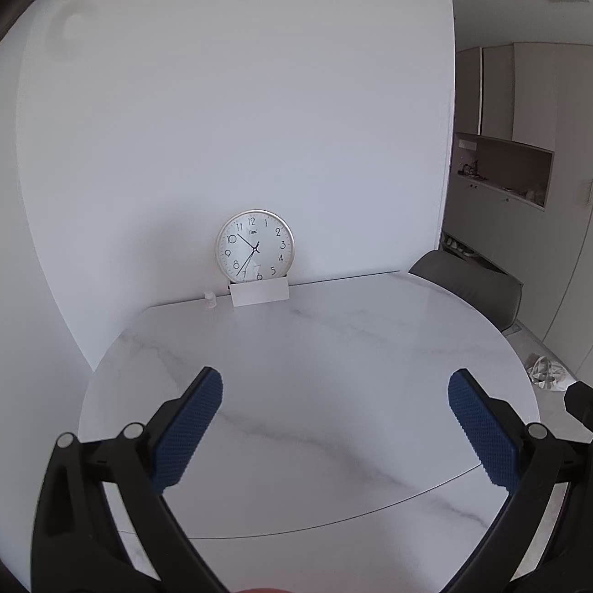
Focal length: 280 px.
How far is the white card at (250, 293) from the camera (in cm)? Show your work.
Physical span ≈ 19.6 cm
Opposite edges: (230, 296), (288, 288)
Apparent span = √((288 − 230)² + (296 − 288)²) = 59 px
Distance from the camera = focal length × physical span / apparent span = 280 × 19.6 / 59 = 93.0 cm
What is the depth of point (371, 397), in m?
0.615
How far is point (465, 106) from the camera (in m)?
2.018
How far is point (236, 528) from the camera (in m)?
0.342
